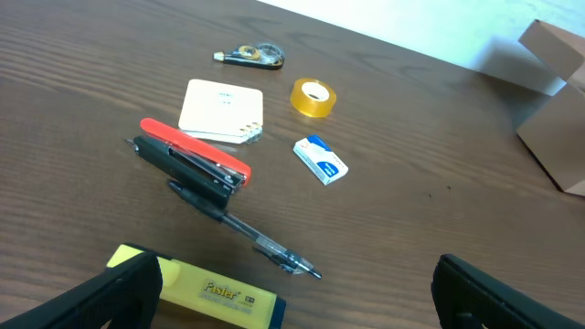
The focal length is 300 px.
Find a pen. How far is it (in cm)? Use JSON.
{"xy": [283, 256], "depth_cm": 22.7}
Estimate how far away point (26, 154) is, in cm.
22.5
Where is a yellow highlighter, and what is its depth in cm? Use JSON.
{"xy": [218, 296], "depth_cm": 19.1}
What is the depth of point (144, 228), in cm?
21.7
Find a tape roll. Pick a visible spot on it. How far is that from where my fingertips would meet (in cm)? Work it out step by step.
Where the fingertips would meet: pixel (291, 269), depth ≈ 9.5 cm
Tape roll: pixel (313, 97), depth ≈ 35.7 cm
Ahead = object depth - fingertip depth = 35.7 - 9.5 = 26.2 cm
Right of the fingertips ≈ 2.4 cm
Down from the fingertips ≈ -11.5 cm
Distance = √(ahead² + right² + down²) = √(26.2² + 2.4² + (-11.5)²) = 28.7 cm
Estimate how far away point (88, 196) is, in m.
0.219
